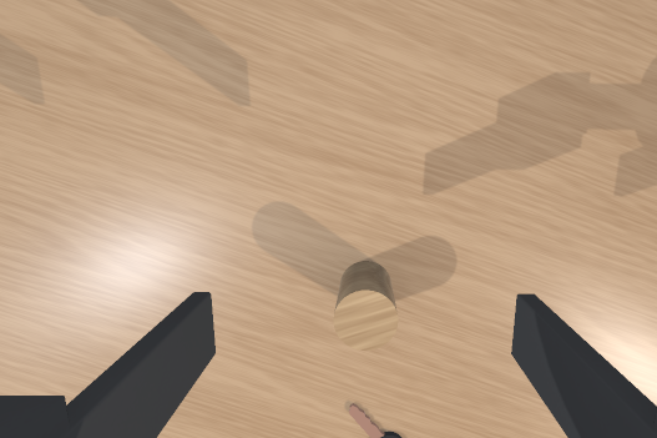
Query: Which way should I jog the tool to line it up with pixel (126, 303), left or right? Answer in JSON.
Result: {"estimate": "left"}
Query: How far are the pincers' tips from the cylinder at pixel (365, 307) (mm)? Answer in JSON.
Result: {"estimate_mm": 57}
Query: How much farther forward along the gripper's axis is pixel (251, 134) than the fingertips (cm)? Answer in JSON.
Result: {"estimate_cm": 9.6}
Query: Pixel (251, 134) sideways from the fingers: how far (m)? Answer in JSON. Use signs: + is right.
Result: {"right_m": -0.068}
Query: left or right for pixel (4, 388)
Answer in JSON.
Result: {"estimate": "left"}
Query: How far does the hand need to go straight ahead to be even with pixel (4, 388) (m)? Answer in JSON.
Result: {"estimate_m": 0.091}
